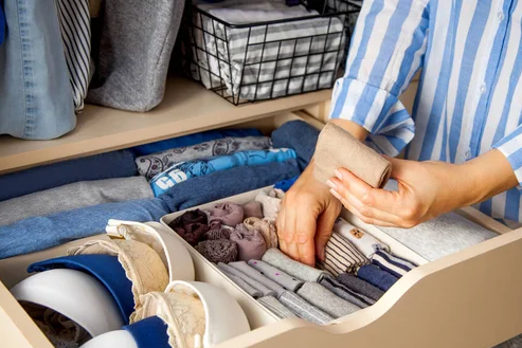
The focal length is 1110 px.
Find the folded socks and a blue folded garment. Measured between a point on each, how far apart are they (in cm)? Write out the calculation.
Folded socks: at (348, 158), depth ≈ 137.8 cm
Blue folded garment: at (217, 166), depth ≈ 174.5 cm
Offset in the image plane ≈ 18.6 cm
Depth offset = 174.5 - 137.8 = 36.7 cm
Total distance = √(offset in the image plane² + depth offset²) = √(18.6² + 36.7²) = 41.1 cm
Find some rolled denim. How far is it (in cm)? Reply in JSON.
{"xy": [227, 184], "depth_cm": 168.1}
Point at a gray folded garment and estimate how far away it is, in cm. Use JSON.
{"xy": [441, 236], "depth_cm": 151.6}
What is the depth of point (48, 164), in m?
1.637
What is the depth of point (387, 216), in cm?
138.8
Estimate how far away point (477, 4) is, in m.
1.543
